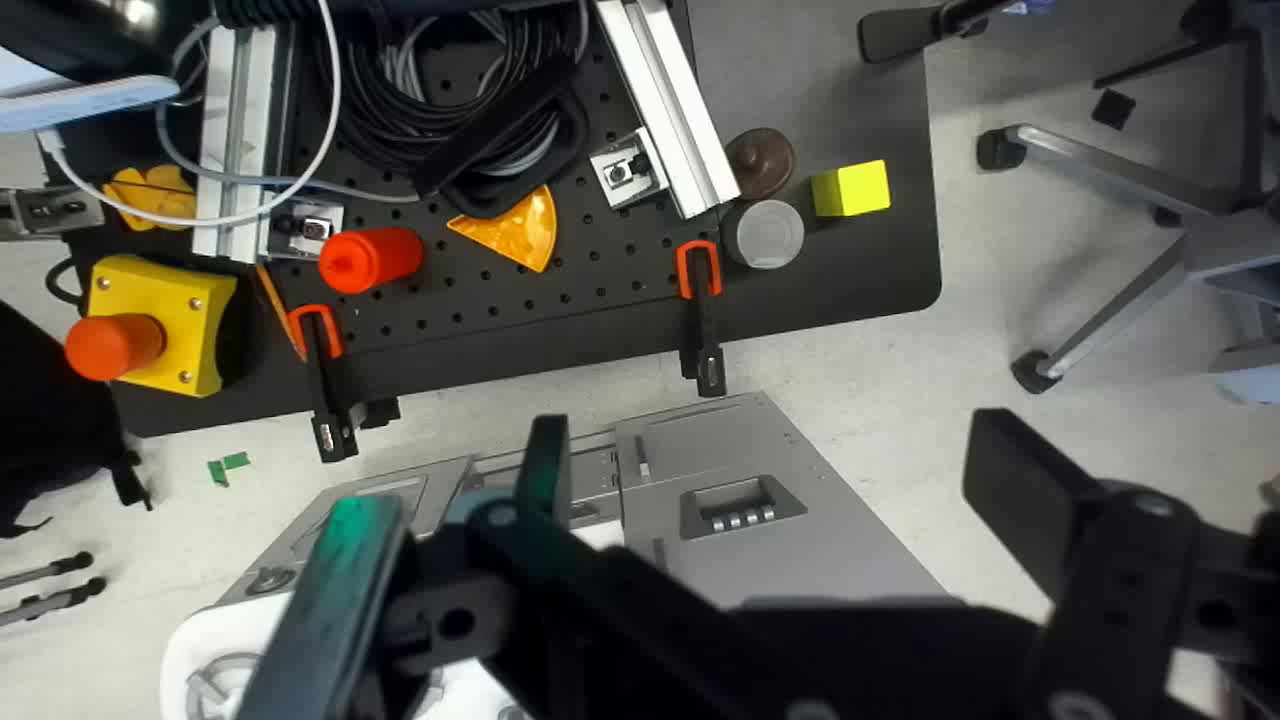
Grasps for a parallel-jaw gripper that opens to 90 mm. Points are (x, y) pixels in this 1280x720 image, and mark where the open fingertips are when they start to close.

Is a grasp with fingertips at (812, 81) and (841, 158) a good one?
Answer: No

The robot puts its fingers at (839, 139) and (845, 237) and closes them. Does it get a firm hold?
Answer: Yes

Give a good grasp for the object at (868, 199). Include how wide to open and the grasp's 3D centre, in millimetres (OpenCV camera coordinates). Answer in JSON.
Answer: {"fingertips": [[832, 151], [858, 225]], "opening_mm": 53, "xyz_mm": [139, -116, 494]}

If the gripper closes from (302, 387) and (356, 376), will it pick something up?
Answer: Yes

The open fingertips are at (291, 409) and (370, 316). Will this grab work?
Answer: Yes

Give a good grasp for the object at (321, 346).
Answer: [[304, 386], [352, 374]]

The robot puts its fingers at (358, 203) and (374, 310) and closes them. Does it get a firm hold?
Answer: Yes

